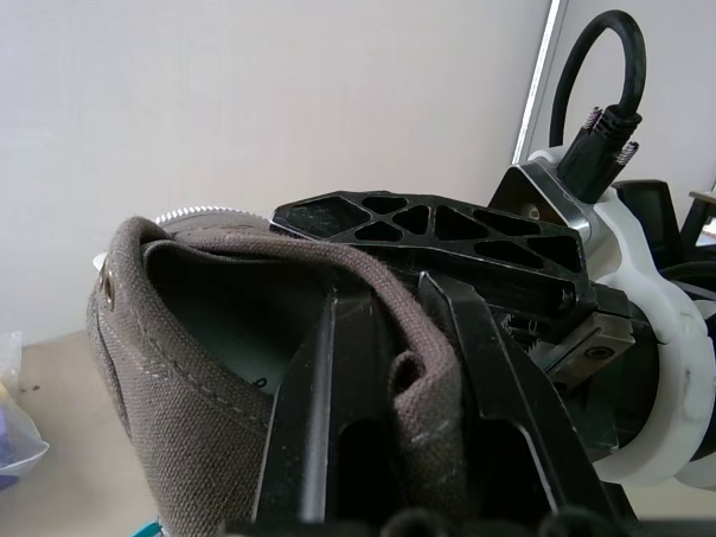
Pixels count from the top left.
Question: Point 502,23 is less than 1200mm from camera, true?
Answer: Yep.

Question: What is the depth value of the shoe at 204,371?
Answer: 82mm.

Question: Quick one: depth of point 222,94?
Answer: 586mm.

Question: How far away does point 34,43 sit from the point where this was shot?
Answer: 451mm.

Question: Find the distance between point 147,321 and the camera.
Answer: 87mm.

